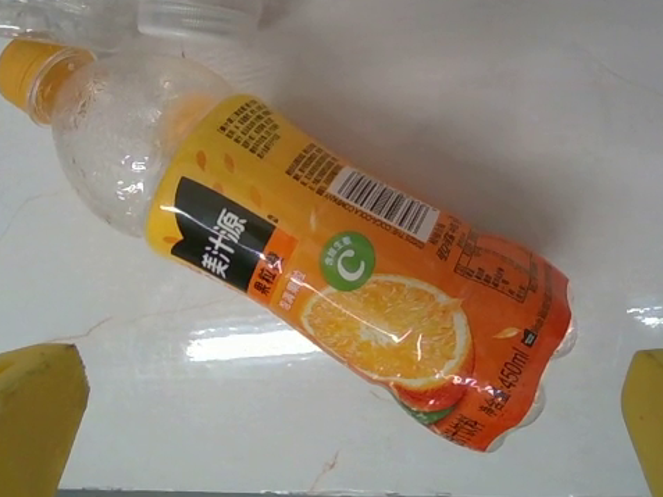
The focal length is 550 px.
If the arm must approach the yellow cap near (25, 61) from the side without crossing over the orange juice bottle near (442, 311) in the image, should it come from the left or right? left
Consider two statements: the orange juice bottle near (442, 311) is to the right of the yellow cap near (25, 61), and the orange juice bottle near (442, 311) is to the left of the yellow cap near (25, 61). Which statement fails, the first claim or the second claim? the second claim
